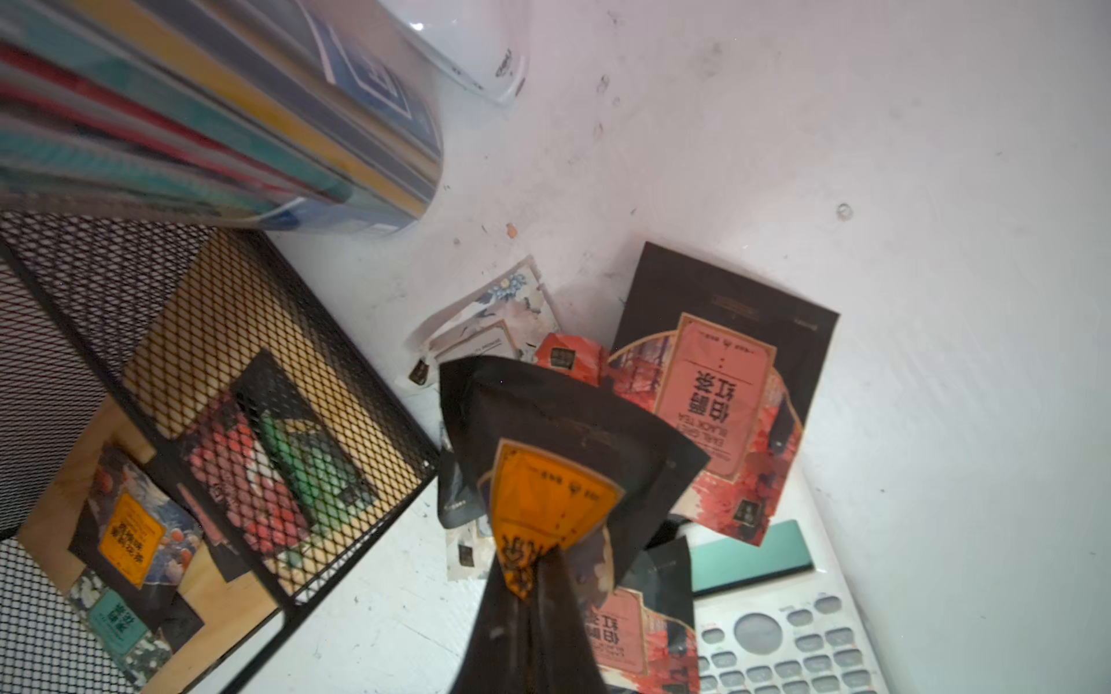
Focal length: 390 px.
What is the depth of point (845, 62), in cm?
13.6
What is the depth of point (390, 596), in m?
0.22
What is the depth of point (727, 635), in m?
0.17
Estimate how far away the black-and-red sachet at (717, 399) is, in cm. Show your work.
Physical size ≈ 7.4 cm
Endpoints: (608, 361), (803, 429)
Apparent size = sqrt((803 - 608)^2 + (429 - 361)^2) = 207 px
Distance = focal length * physical size / apparent size = 390 * 7.4 / 207 = 13.9 cm
